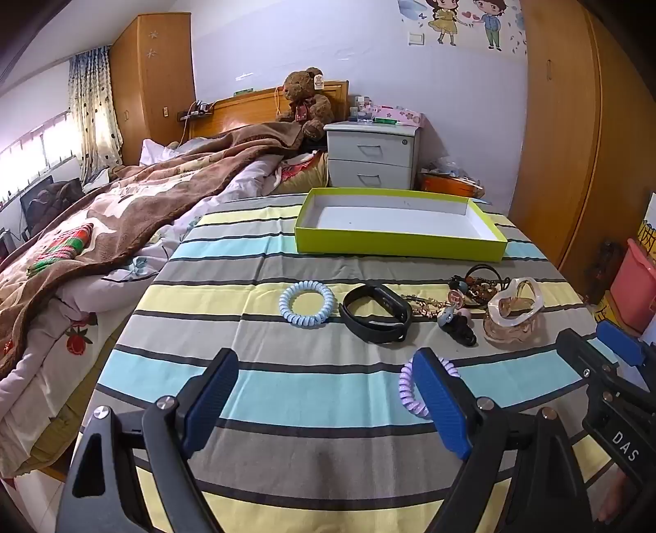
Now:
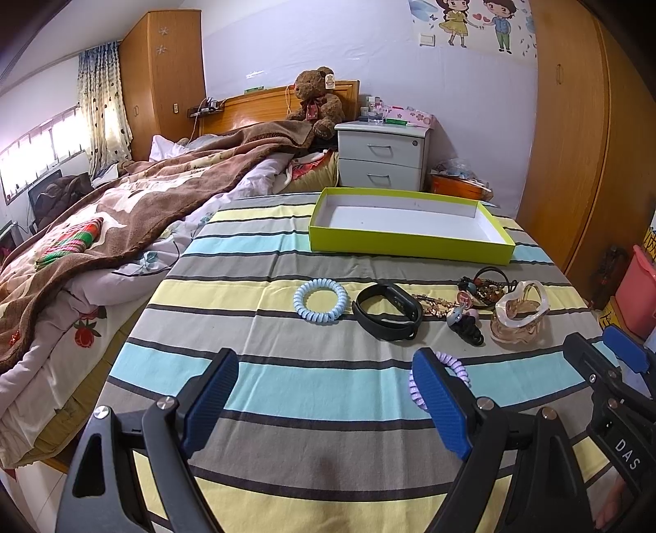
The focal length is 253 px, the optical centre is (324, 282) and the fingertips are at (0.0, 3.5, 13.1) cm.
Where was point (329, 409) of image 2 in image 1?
[317, 415]
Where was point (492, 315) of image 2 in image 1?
[485, 314]
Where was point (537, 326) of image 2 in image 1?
[532, 324]
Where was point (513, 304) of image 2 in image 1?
[506, 302]
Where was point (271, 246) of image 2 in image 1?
[258, 249]
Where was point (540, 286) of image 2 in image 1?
[534, 283]
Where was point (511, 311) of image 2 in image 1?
[505, 310]
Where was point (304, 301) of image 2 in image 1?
[290, 304]
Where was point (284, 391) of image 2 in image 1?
[270, 397]
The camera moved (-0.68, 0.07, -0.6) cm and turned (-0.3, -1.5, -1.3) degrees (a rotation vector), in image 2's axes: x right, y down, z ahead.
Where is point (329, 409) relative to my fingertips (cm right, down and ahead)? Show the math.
Same point in image 1: (317, 415)
Lens distortion: too large to triangulate
Depth by eye: about 16.5 cm
Right of the camera: about 0.4 cm
Down from the camera: about 9.1 cm
From the fingertips = (right, down, depth) - fingertips = (0.4, 9.1, 16.5) - (0.0, 3.5, 13.1) = (0.4, 5.6, 3.4) cm
Is that point where the fingertips would close? no
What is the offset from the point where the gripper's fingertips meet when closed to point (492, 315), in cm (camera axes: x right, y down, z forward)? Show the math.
Same point in image 1: (485, 314)
Lens distortion: too large to triangulate
Depth by eye: about 22.0 cm
Right of the camera: about 17.6 cm
Down from the camera: about 3.4 cm
From the fingertips = (right, down, depth) - fingertips = (17.6, 3.4, 22.0) - (0.0, 3.5, 13.1) = (17.6, -0.1, 8.9) cm
Is that point where the fingertips would close? no
